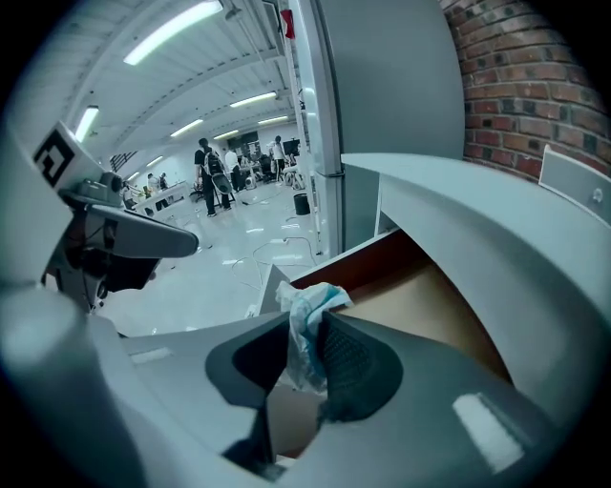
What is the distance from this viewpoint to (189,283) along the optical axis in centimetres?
105.5

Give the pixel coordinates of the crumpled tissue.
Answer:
(307,319)

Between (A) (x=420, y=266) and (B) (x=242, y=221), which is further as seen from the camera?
(B) (x=242, y=221)

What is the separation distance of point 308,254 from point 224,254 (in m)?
0.886

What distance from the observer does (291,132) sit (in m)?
3.293

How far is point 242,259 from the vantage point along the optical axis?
1252 mm

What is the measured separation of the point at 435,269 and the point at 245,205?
306.7 centimetres

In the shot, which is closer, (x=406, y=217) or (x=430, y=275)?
(x=406, y=217)

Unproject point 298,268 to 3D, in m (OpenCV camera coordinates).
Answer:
(-0.073, 0.201, 1.066)

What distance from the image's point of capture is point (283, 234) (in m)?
1.531

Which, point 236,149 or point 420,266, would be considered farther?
point 236,149

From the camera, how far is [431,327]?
0.173 m

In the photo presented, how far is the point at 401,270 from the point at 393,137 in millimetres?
360

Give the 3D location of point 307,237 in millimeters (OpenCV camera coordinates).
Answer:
(-2, -38, 1409)

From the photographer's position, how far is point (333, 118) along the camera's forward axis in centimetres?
29.7

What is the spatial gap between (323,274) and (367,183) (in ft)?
0.980

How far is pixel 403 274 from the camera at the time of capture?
26.4 centimetres

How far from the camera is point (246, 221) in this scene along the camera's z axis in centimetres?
201.6
